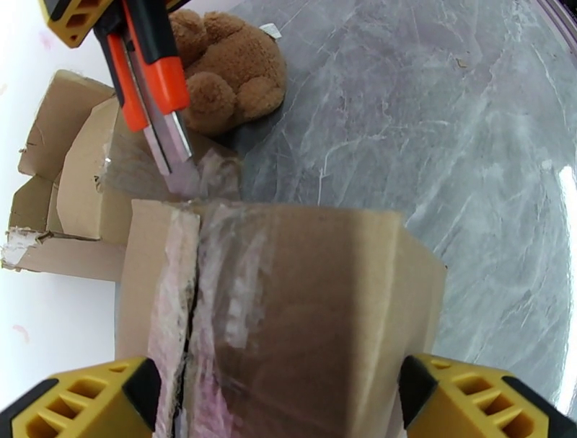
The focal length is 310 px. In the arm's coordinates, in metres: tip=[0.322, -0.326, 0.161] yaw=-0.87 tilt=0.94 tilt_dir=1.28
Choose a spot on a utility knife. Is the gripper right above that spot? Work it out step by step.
Utility knife: at (155, 86)
Spot straight below the gripper: (289, 374)
Offset right in the picture ≈ -0.022 m
Offset up in the picture ≈ 0.092 m
Picture right, in the arm's axes = (cos(yaw), sin(yaw)) = (cos(-0.87), sin(-0.87)) = (0.645, -0.764)
Picture up, in the arm's axes = (-sin(yaw), cos(yaw)) = (0.764, 0.645)
Move = offset right * picture right + offset up * picture up = -0.022 * (0.645, -0.764) + 0.092 * (0.764, 0.645) = (0.056, 0.076) m
Target = tip + move = (0.322, -0.326) + (0.056, 0.076) = (0.378, -0.250) m
Distance to move = sqrt(0.056^2 + 0.076^2) = 0.094 m
Lined up (within 0.02 m)? 0.094 >= 0.02, so no
